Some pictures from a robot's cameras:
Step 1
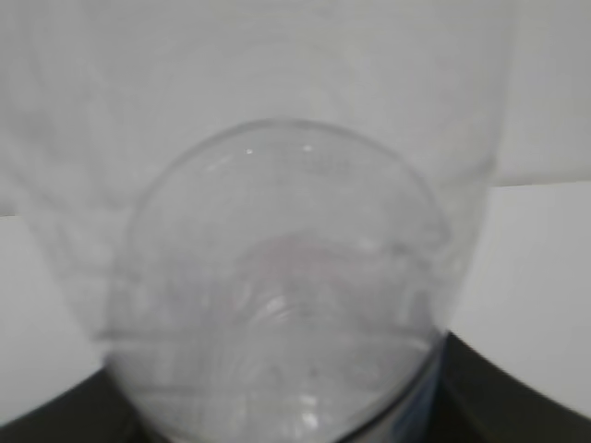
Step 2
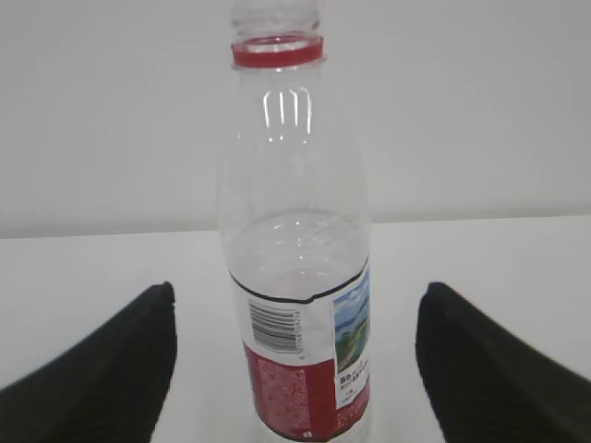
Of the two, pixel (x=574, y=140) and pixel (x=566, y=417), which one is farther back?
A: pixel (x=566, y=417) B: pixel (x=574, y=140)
B

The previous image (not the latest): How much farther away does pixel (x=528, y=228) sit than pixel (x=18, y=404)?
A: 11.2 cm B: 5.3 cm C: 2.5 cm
A

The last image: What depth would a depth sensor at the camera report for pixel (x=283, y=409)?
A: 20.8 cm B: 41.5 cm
A

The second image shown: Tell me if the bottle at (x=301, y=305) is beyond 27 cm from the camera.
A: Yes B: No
B

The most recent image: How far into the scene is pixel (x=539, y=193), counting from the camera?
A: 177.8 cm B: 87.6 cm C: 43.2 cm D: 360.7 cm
C

